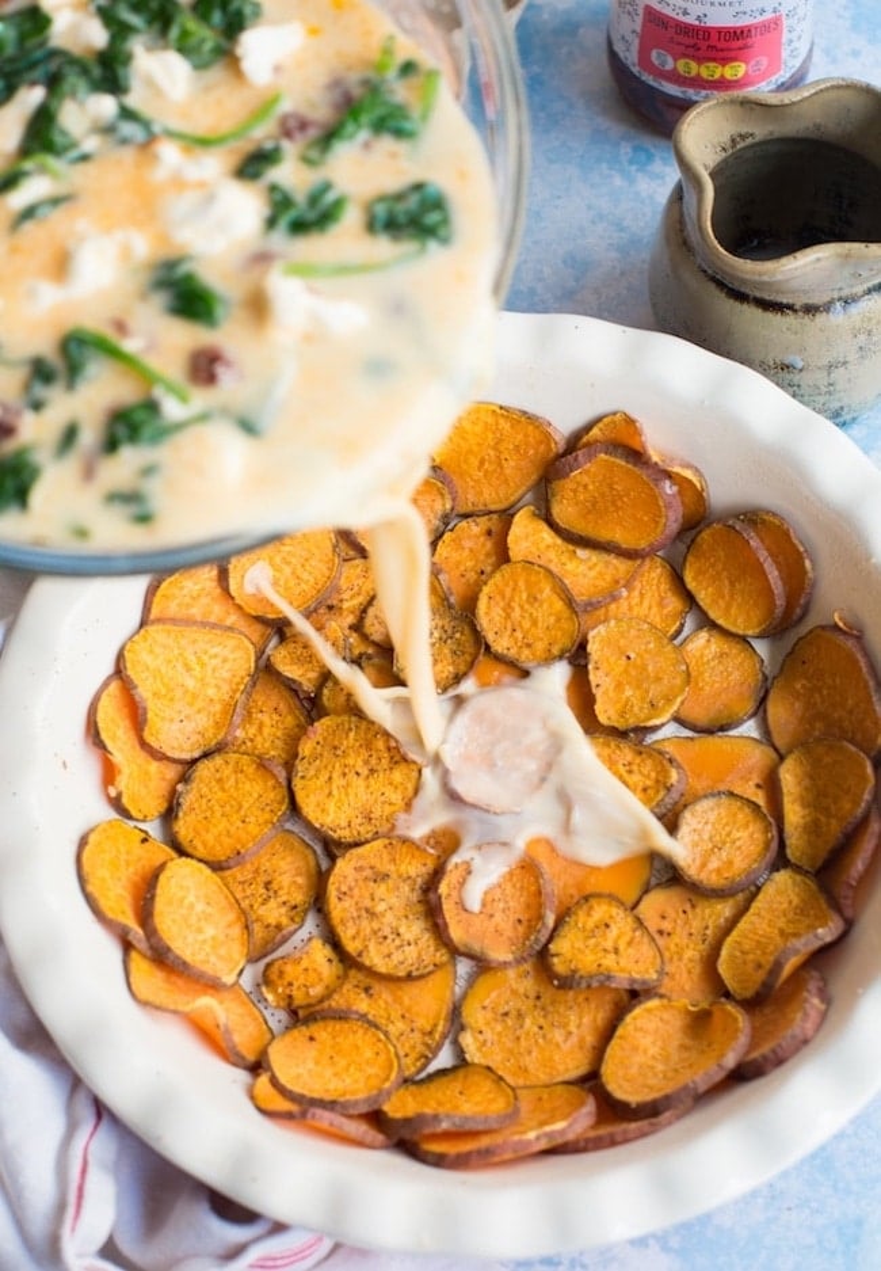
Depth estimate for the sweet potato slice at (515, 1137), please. 695 millimeters
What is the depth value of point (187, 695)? 787 millimeters
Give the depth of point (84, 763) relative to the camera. 774 millimeters
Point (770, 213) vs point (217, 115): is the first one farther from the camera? yes
